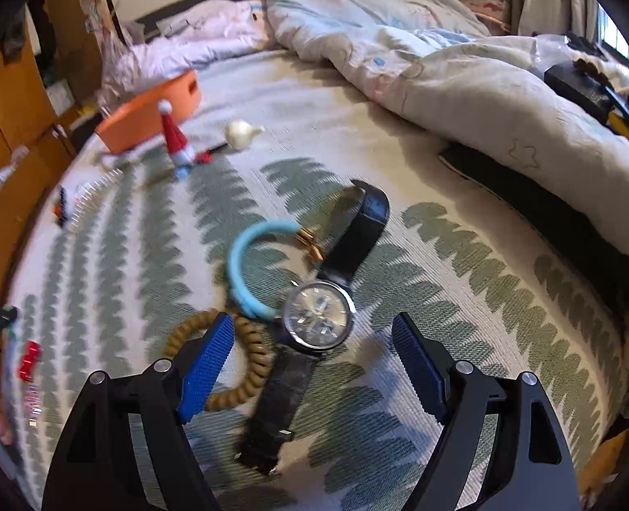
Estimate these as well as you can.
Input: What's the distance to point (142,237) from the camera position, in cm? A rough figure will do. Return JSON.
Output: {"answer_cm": 19}
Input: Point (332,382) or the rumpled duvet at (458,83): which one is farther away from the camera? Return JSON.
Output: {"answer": "rumpled duvet at (458,83)"}
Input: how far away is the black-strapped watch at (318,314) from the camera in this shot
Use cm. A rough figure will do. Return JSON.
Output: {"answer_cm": 12}
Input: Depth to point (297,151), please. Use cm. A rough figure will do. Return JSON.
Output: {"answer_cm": 22}
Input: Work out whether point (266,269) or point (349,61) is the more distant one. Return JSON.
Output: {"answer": "point (349,61)"}
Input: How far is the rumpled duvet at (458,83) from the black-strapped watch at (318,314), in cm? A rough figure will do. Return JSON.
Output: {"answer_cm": 24}
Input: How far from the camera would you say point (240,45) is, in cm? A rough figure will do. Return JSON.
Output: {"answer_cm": 60}
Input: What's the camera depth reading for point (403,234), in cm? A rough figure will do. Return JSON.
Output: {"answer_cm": 16}
